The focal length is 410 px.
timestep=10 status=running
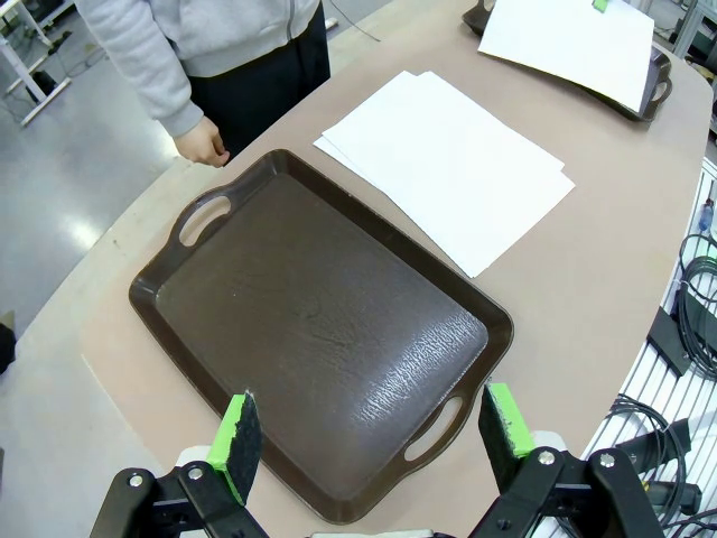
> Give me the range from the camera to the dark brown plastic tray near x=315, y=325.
45.6 centimeters.
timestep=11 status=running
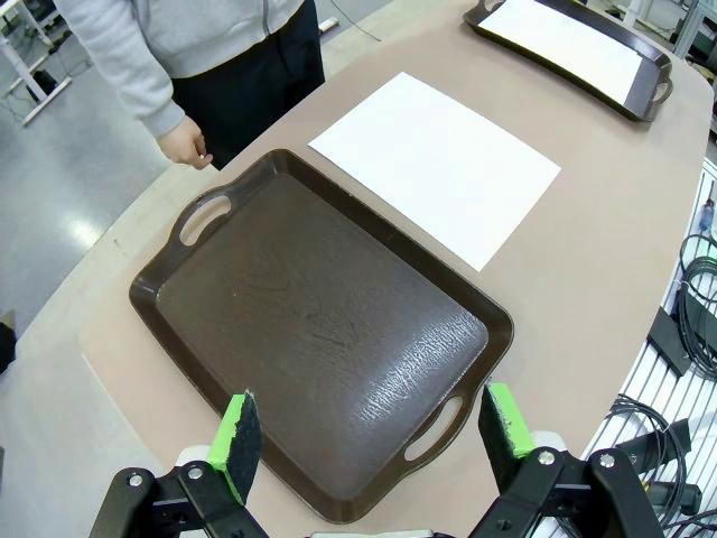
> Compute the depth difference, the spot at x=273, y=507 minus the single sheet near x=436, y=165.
-14.5 centimeters.
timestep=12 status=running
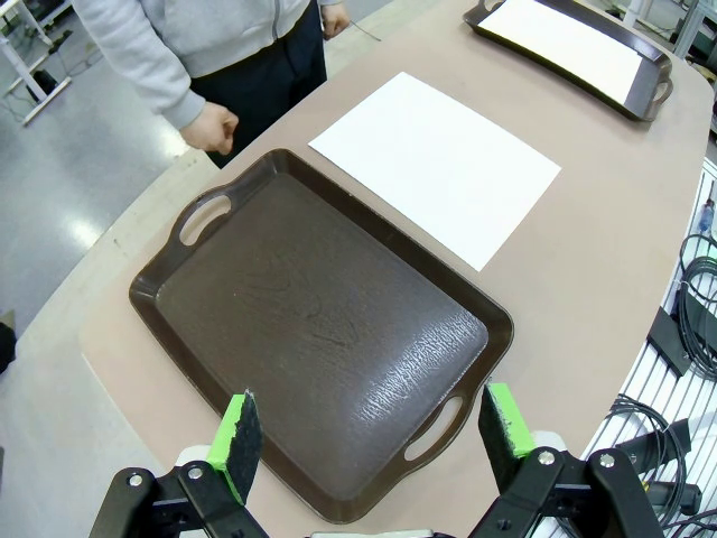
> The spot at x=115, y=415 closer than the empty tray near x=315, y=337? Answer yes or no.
No.
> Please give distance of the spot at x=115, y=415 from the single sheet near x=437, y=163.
148.1 centimeters.
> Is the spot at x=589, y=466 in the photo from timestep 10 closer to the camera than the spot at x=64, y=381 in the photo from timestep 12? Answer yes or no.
Yes.
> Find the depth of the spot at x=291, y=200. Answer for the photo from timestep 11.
52.0 centimeters.
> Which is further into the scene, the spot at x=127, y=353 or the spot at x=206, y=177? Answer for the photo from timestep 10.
The spot at x=206, y=177.
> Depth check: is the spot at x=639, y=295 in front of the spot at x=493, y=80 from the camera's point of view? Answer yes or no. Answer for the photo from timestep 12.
Yes.
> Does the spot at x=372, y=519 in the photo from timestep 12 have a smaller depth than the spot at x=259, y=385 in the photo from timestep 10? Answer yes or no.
Yes.
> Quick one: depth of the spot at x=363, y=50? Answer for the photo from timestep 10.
195.7 centimeters.
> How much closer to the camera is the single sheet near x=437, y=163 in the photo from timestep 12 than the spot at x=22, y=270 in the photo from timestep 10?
110.0 centimeters.
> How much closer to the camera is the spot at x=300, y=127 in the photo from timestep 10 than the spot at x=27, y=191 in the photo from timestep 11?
127.7 centimeters.
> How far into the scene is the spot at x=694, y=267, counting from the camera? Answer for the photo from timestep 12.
57.8 centimeters.
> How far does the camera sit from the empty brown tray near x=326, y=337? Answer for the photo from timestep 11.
45.0 centimeters.
